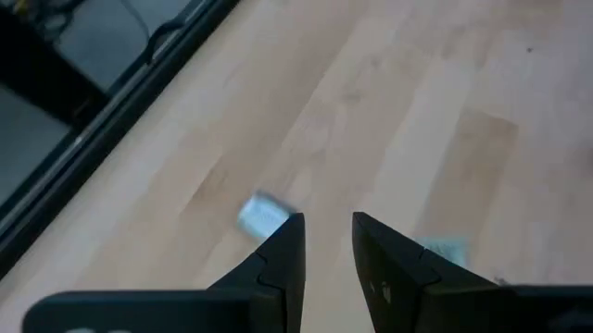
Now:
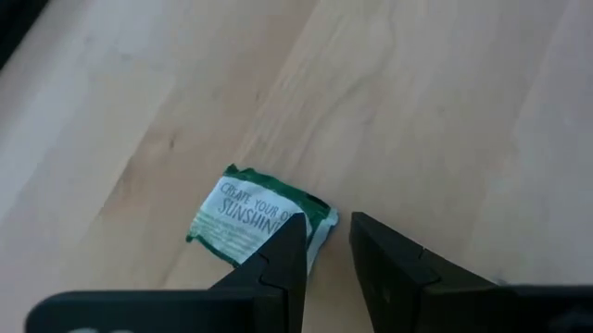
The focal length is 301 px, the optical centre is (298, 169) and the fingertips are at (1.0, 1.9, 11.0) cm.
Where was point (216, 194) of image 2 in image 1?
[246, 203]
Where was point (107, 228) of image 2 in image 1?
[184, 223]
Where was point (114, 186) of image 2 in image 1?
[191, 197]
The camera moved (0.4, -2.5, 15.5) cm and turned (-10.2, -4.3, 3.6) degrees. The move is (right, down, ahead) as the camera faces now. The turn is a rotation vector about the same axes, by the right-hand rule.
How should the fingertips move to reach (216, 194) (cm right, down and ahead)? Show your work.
Match in image 1: (246, 203)
Lens distortion: small
With the camera's turn undone = (246, 203) rotated by (10.2, 4.3, -3.6) degrees = (270, 152)
Parallax in x = 270 - 216 = 54 px
Pixels from centre = 270 - 298 = -28 px
Depth = (focal length * move right - pixels from centre * move ahead) / parallax = (301 * 0.4 - (-28) * 15.5) / 54 = (120.4 - (-434)) / 54 = 554.4 / 54 = 10.3 cm
Right of the camera = (x - centre x) * depth / focal length = (216 - 298) * 10.3 / 301 = -2.8 cm
Down from the camera = (y - centre y) * depth / focal length = (194 - 169) * 10.3 / 301 = 0.9 cm
From the fingertips = (right, down, depth) - fingertips = (-2.8, 0.9, 10.3) - (1.0, 1.9, 11.0) = (-3.8, -1.0, -0.7) cm
Between the fingers? maybe
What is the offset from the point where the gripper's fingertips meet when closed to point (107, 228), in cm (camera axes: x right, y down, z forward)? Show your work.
Match in image 1: (184, 223)
Lens distortion: small
With the camera's turn undone = (184, 223) rotated by (10.2, 4.3, -3.6) degrees = (213, 174)
Parallax in x = 213 - 107 = 106 px
Pixels from centre = 213 - 298 = -85 px
Depth = (focal length * move right - pixels from centre * move ahead) / parallax = (301 * 0.4 - (-85) * 15.5) / 106 = (120.4 - (-1317.5)) / 106 = 1437.9 / 106 = 13.6 cm
Right of the camera ≈ -8.8 cm
Down from the camera ≈ 2.7 cm
From the fingertips = (right, down, depth) - fingertips = (-8.8, 2.7, 13.6) - (1.0, 1.9, 11.0) = (-9.8, 0.8, 2.6) cm
Between the fingers? no
